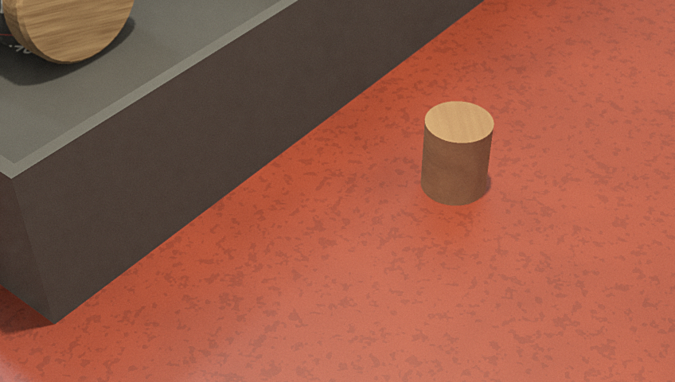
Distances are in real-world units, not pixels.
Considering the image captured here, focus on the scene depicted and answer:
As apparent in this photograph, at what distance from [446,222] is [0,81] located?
0.799 ft

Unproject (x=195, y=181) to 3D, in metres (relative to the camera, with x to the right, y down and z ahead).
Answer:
(-0.060, -0.004, 0.414)

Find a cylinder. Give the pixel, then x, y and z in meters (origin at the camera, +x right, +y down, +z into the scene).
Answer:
(456, 153), at (0.050, -0.016, 0.411)

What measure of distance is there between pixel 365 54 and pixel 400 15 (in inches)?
1.19

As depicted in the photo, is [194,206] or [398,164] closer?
[194,206]

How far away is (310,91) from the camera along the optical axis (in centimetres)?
45.6

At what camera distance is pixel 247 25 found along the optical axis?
0.403 m

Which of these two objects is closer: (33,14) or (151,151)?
(151,151)

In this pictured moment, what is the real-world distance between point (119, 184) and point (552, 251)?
180 mm

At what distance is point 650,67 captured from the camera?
511 mm

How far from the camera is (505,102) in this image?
0.488m

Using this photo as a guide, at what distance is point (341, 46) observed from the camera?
461mm

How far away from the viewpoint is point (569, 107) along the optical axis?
1.591 feet

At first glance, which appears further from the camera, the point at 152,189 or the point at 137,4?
the point at 137,4

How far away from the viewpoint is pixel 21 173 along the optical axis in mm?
333

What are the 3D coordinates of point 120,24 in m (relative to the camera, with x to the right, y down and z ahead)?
(-0.115, -0.088, 0.514)

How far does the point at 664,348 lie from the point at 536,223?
3.12 inches

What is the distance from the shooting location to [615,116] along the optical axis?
1.571 ft
